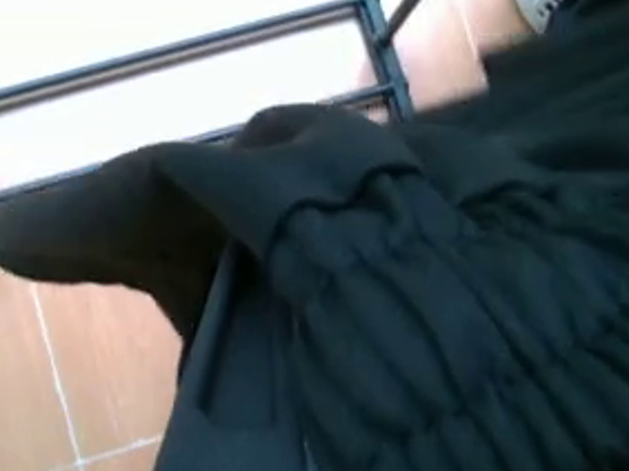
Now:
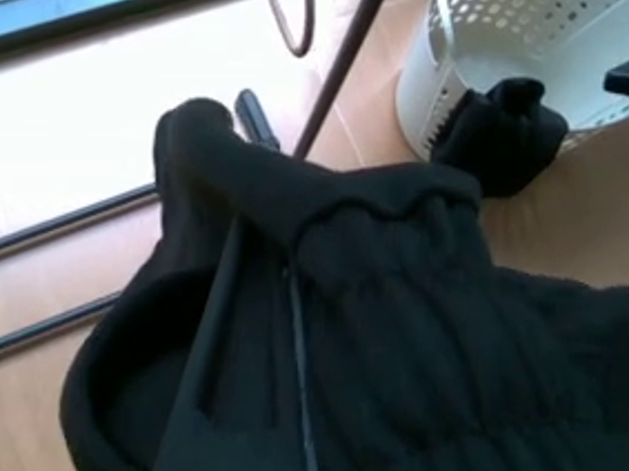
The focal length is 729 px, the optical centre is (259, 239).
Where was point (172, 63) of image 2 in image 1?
out of view
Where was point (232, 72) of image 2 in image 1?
out of view
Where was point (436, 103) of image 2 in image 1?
out of view
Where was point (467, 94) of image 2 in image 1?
out of view
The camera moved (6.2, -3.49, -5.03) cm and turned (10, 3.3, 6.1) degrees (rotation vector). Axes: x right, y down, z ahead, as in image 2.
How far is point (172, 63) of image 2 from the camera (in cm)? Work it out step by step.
In image 1: out of view, so can't triangulate
Estimated depth ≈ 140.6 cm
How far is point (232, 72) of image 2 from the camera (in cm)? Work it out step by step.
In image 1: out of view, so can't triangulate
Estimated depth ≈ 141.8 cm
